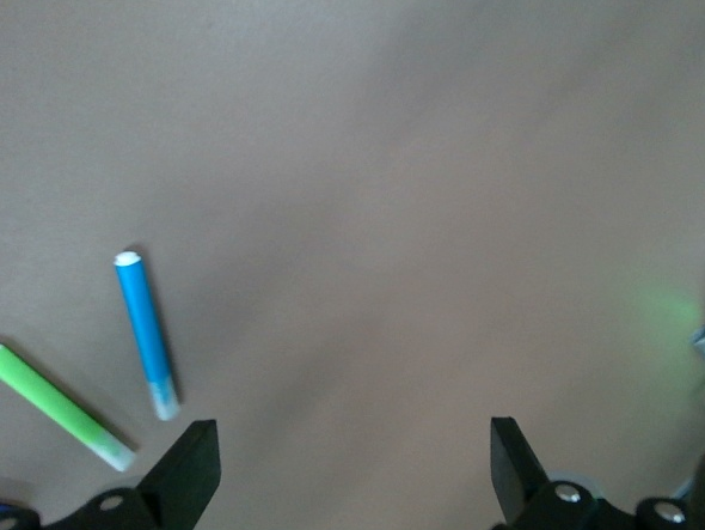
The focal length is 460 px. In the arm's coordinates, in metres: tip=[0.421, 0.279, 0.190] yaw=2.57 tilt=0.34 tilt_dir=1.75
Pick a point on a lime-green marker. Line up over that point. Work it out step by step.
Lime-green marker: pixel (17, 375)
Where the gripper would land: (305, 247)
Error right in the image ≈ -0.197 m
Error up in the image ≈ -0.065 m
Image right, in the arm's axes = (cos(yaw), sin(yaw)) = (cos(2.57), sin(2.57)) = (-0.841, 0.541)
Image up, in the arm's axes = (-sin(yaw), cos(yaw)) = (-0.541, -0.841)
Move = error right × image right + error up × image up = -0.197 × (-0.841, 0.541) + (-0.065) × (-0.541, -0.841) = (0.201, -0.052) m
New position = tip + move = (0.421, 0.279) + (0.201, -0.052) = (0.622, 0.227) m
Distance to move = √(0.201² + (-0.052)²) = 0.208 m
Lined up to begin with (within 0.02 m)? 0.208 ≥ 0.02, so no
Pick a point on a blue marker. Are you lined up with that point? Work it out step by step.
Blue marker: pixel (128, 265)
Where the gripper would land: (305, 247)
Error right in the image ≈ -0.116 m
Error up in the image ≈ 0.005 m, after correcting for the viewing angle (in raw pixels, the point is below the landing spot)
Image right, in the arm's axes = (cos(yaw), sin(yaw)) = (cos(2.57), sin(2.57)) = (-0.841, 0.541)
Image up, in the arm's axes = (-sin(yaw), cos(yaw)) = (-0.541, -0.841)
Move = error right × image right + error up × image up = -0.116 × (-0.841, 0.541) + 0.005 × (-0.541, -0.841) = (0.095, -0.067) m
New position = tip + move = (0.421, 0.279) + (0.095, -0.067) = (0.516, 0.212) m
Distance to move = √(0.095² + (-0.067)²) = 0.116 m
Lined up (within 0.02 m)? 0.116 ≥ 0.02, so no
